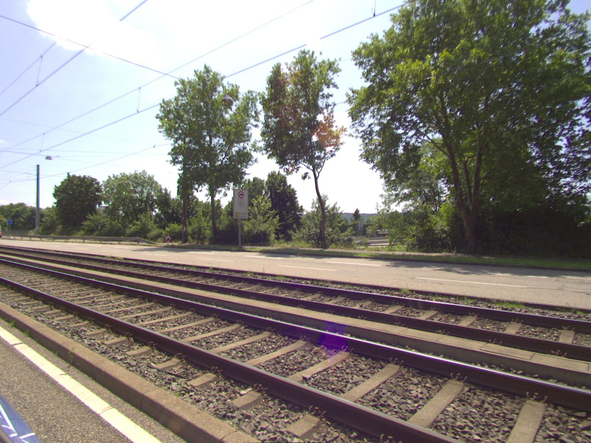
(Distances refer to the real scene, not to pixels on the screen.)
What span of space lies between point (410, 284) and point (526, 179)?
15.6 meters

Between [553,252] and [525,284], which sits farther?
[553,252]

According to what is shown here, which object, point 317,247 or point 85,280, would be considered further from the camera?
point 317,247

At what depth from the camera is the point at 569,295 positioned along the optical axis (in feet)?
27.9

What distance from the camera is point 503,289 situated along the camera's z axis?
951 cm

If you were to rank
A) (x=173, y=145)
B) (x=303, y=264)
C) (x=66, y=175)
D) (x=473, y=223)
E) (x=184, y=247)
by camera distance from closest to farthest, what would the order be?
(x=303, y=264) < (x=473, y=223) < (x=184, y=247) < (x=173, y=145) < (x=66, y=175)

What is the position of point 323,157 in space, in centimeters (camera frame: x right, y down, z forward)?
(217, -494, 2930)

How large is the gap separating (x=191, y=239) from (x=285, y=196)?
20917mm

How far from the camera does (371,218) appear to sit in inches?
2467

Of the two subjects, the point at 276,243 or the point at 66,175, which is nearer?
the point at 276,243

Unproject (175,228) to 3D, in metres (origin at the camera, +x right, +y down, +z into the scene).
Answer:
(-14.07, 0.81, 43.01)

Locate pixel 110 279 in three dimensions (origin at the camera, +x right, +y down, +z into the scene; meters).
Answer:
(-5.22, 1.59, 10.35)

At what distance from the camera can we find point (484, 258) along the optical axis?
1969cm

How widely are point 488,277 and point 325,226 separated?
20.3 meters

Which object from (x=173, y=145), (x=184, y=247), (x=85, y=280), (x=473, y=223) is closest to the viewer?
(x=85, y=280)

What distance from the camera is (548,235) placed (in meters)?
23.2

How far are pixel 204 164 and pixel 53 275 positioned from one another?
29.6 metres

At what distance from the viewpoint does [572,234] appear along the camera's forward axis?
73.8ft

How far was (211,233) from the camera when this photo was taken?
4468 cm

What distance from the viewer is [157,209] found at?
179 ft

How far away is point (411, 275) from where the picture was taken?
491 inches

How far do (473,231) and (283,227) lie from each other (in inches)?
1295

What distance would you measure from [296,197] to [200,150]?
89.8 feet
